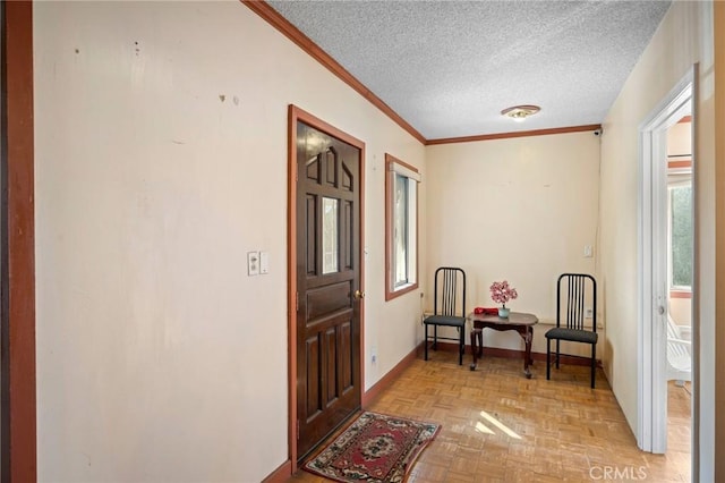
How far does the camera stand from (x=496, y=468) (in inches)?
91.4

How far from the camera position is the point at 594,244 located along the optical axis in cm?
416

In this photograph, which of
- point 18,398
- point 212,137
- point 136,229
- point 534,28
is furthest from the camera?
point 534,28

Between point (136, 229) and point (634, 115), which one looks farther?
point (634, 115)

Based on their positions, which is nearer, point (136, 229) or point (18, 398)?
point (18, 398)

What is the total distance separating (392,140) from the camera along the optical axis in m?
3.78

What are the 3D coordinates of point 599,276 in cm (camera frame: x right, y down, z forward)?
(239, 35, 407)

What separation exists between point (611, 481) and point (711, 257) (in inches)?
54.2

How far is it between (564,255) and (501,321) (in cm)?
106

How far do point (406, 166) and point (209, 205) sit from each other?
8.97 feet

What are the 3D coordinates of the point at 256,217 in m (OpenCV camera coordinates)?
(-0.52, -0.12, 1.97)

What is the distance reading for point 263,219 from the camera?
2.02 m

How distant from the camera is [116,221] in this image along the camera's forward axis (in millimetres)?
1302

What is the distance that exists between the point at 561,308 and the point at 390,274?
1970 mm

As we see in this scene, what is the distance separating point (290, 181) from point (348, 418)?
69.6 inches

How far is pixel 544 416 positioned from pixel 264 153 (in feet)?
8.87

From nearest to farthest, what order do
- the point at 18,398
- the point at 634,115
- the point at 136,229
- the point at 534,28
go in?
the point at 18,398 → the point at 136,229 → the point at 534,28 → the point at 634,115

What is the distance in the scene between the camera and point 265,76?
204cm

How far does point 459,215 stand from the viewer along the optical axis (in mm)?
4707

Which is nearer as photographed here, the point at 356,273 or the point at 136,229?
the point at 136,229

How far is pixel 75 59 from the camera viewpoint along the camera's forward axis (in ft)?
3.89

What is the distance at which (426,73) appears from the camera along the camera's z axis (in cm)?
279

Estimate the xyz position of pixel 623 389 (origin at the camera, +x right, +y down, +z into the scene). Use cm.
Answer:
(194, 110, 299)
